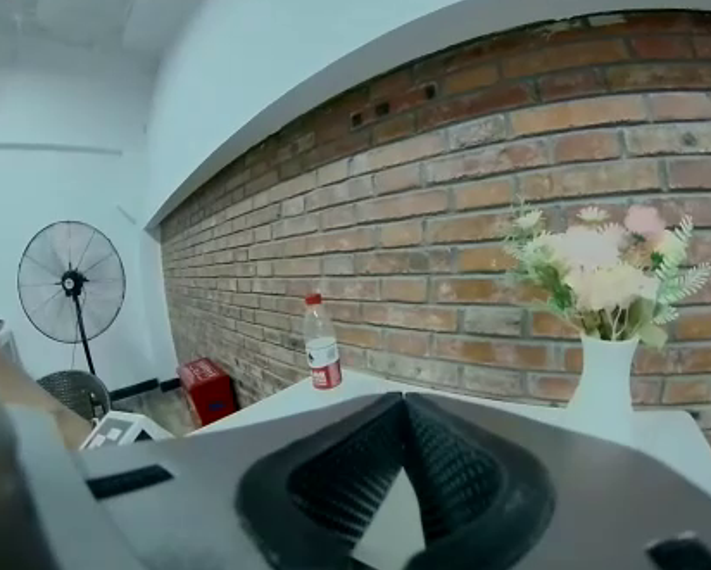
Please determine how far apart the red-capped bottle at 321,344 and the point at 244,306 are. -> Approximately 0.622 m.
Please determine how far apart the point at 187,398 and the point at 428,49 are. -> Approximately 1.675 m.
Please determine how far apart the point at 568,360 and the point at 413,318 are. -> Approximately 0.301 m.
Please determine how far apart the point at 490,142 and the point at 192,185 are. -> Approximately 1.264 m.
